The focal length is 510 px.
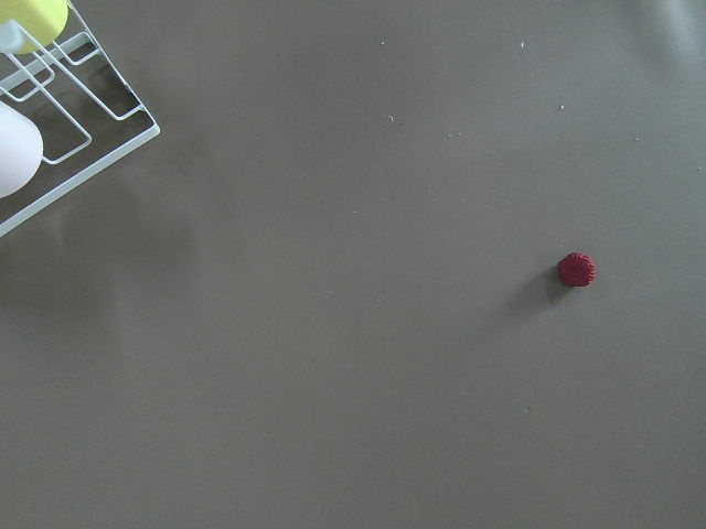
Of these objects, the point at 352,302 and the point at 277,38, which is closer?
the point at 352,302

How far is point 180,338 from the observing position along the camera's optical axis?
1.477 feet

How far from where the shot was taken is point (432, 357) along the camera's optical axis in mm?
456

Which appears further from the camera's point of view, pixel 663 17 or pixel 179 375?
pixel 663 17

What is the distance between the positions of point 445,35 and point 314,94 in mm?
153

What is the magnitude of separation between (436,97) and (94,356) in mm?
403

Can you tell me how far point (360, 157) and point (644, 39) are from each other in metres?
0.34

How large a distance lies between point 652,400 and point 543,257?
15.8 centimetres

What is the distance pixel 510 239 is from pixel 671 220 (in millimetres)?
162

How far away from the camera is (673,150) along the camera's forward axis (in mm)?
516

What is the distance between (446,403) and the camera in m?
0.45

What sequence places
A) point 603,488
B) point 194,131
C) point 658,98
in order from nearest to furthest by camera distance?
point 603,488 → point 194,131 → point 658,98

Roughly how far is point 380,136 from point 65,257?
0.31m

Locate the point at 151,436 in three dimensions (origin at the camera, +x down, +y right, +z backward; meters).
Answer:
(0.142, -0.169, -0.430)

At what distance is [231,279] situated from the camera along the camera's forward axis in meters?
0.47

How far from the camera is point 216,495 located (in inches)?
16.59

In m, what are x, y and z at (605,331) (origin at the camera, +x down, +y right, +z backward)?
(0.058, 0.230, -0.469)

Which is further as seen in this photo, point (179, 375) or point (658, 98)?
point (658, 98)

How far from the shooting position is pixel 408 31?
0.54m

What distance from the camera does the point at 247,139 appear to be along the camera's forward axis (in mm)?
499

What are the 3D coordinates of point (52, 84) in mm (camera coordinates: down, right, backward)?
(-180, -295, -501)

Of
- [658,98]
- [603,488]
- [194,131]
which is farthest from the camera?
[658,98]

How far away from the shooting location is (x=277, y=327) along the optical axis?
45.6cm
